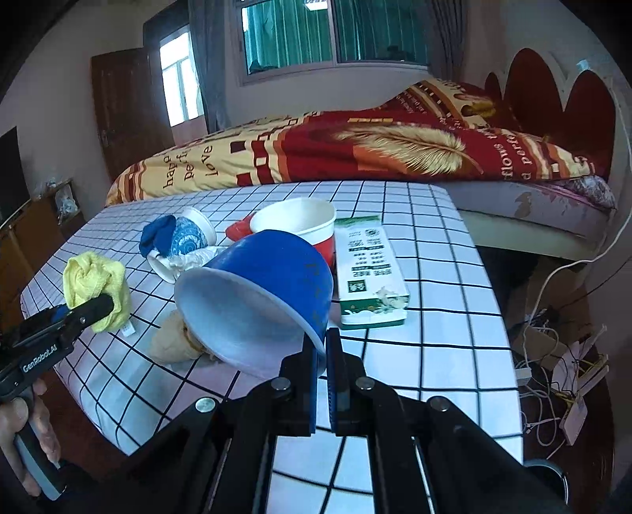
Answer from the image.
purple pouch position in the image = Not in frame.
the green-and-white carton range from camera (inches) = 7.7
